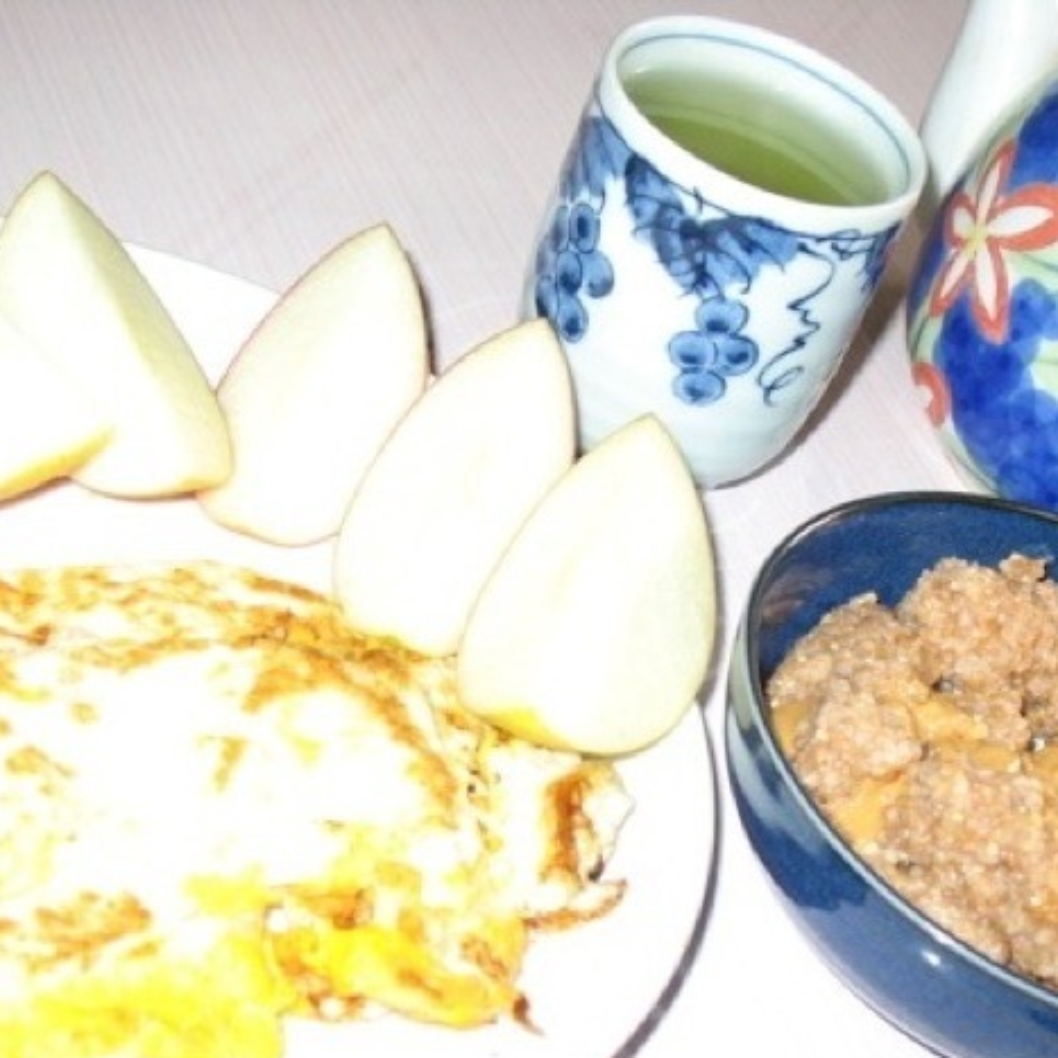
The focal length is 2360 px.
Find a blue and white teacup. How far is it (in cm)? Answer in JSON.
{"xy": [721, 236], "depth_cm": 43.9}
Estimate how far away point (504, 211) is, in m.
0.566
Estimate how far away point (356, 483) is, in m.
0.462
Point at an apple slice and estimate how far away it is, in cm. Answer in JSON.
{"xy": [599, 606], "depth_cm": 42.5}
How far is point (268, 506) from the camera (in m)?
0.456
